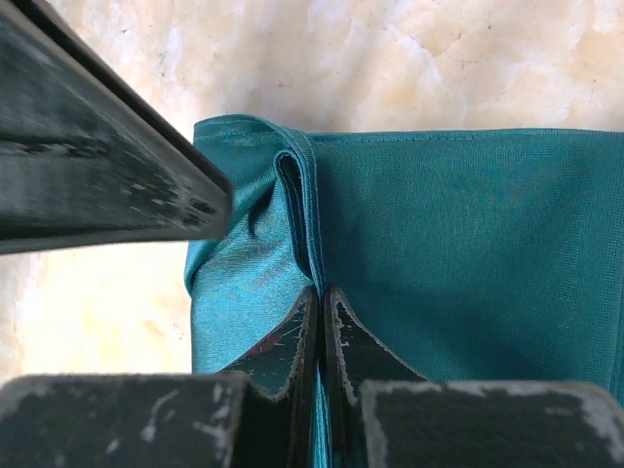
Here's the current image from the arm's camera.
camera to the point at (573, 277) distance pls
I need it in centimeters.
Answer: 11.3
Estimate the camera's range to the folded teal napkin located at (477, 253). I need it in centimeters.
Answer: 12.7
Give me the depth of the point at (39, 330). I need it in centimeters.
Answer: 30.0
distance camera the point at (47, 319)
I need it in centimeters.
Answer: 29.3
